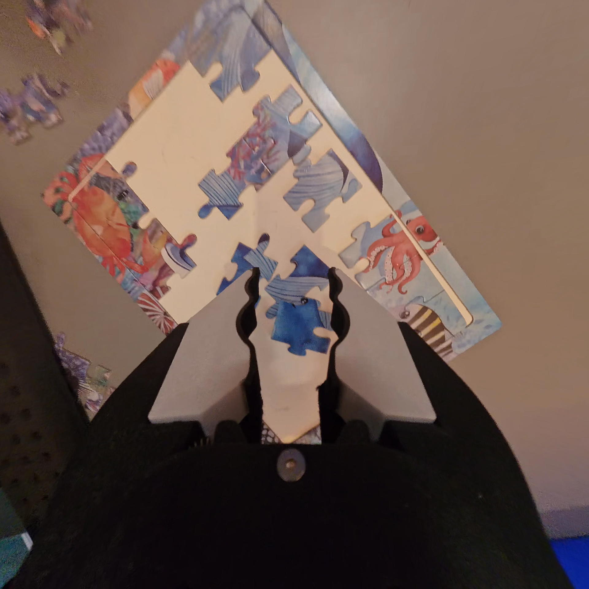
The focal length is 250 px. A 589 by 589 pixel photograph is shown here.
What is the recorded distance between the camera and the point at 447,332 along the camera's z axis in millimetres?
189

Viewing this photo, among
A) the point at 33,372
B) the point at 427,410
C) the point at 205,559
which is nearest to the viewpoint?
the point at 205,559

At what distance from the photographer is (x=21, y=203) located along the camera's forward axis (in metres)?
0.200

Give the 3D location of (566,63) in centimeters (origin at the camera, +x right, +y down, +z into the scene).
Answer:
(16.8, -14.3, 15.3)

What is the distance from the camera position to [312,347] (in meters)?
0.201

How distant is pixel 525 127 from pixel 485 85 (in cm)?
3.8

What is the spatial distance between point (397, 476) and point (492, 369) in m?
0.197

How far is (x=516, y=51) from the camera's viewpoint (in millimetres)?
154

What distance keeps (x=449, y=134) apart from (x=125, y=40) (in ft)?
0.760

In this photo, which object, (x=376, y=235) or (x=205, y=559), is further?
(x=376, y=235)

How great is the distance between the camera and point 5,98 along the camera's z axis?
186 mm

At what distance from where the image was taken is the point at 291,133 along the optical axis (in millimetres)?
174

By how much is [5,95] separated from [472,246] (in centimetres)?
36.3

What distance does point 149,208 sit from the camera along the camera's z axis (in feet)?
0.633

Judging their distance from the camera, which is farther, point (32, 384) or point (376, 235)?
point (32, 384)

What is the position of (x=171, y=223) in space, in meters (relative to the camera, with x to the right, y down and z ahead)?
(-0.097, -0.055, 0.194)

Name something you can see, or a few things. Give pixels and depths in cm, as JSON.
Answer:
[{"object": "board", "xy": [178, 137], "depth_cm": 18.2}, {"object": "orange crab", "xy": [98, 217], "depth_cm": 19.7}, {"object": "red octopus", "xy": [401, 252], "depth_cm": 18.1}]

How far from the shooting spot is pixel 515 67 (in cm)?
15.5
